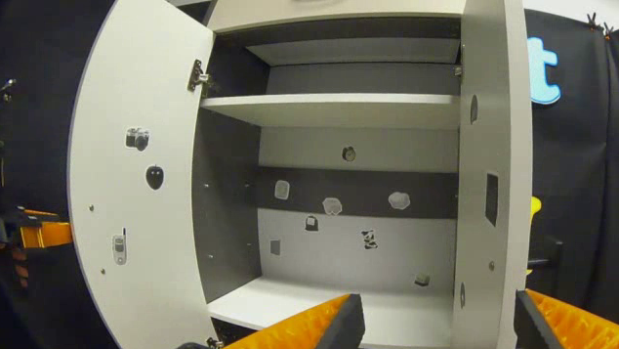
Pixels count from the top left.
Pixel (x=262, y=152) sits 76.8 cm from the camera.
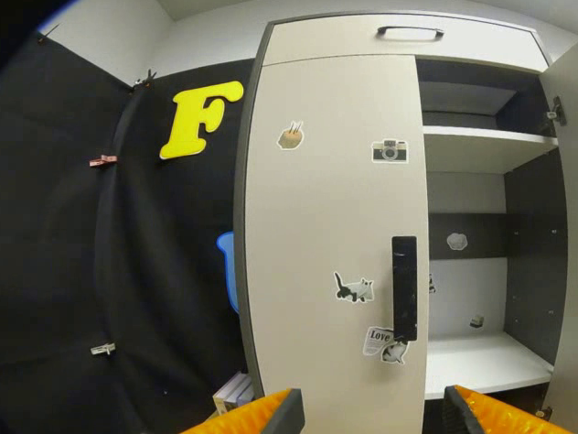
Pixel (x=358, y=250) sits 37.6 cm from the camera.
